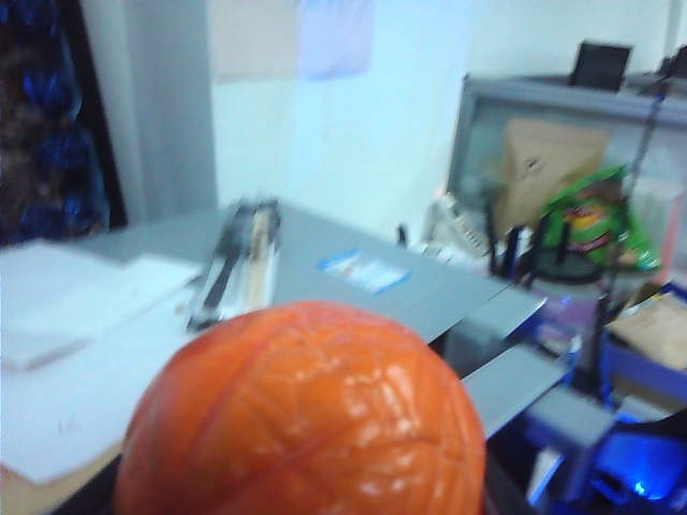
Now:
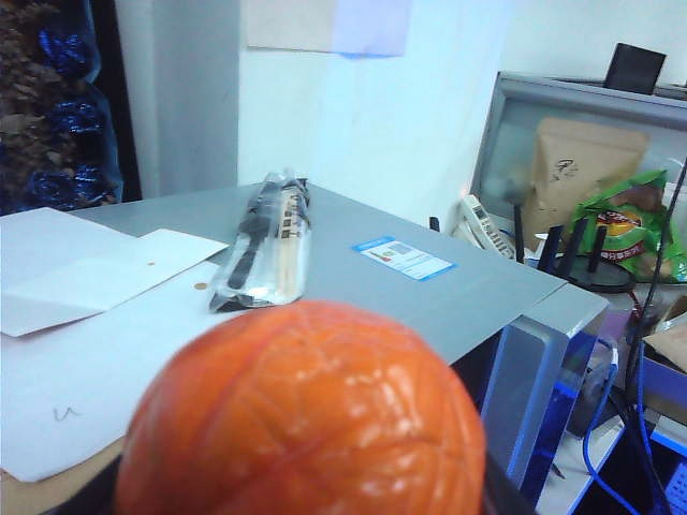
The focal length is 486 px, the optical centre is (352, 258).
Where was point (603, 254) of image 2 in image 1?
[570, 247]
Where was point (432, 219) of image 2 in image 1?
[400, 226]
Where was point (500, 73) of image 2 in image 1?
[466, 78]
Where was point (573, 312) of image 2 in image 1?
[513, 313]
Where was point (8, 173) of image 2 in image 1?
[1, 208]
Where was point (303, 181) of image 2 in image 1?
[274, 202]
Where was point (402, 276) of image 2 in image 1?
[359, 291]
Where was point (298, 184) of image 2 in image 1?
[270, 205]
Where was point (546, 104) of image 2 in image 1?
[514, 105]
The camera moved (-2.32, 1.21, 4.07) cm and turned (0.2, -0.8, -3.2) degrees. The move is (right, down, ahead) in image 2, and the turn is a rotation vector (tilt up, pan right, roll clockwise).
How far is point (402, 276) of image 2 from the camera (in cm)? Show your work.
In image 1: (359, 291)
Lens distortion: small
Without the rotation = (359, 291) rotated by (-0.2, 0.8, 3.2) degrees = (364, 293)
Parallax in x = 364 - 402 = -38 px
Pixels from centre = 364 - 352 = 12 px
Depth = (focal length * move right - pixels from centre * move ahead) / parallax = (486 * (-2.32) - 12 * 4.07) / (-38) = (-1127.52 - 48.84) / (-38) = -1176.36 / (-38) = 31.0 cm
